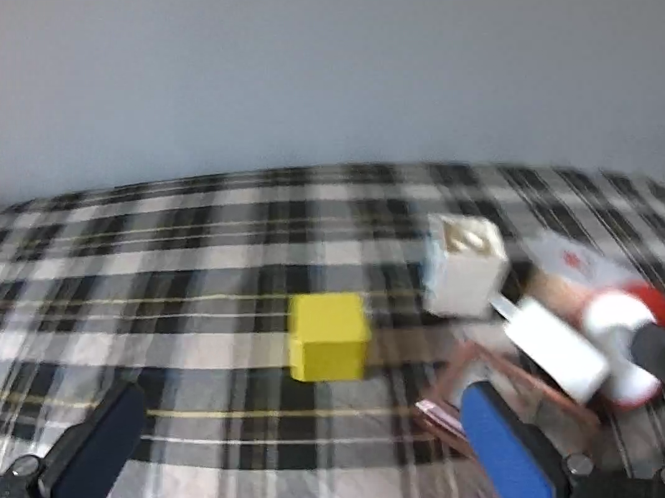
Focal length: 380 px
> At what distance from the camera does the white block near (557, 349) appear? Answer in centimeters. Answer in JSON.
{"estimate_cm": 12.6}
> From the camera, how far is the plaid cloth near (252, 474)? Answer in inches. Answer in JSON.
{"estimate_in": 5.1}
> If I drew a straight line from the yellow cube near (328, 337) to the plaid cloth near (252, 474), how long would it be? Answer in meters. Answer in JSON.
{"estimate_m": 0.061}
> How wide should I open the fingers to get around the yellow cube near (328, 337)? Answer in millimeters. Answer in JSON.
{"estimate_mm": 32}
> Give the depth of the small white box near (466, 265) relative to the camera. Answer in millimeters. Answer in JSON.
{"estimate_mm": 158}
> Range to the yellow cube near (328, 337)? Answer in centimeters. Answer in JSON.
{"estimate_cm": 14.7}
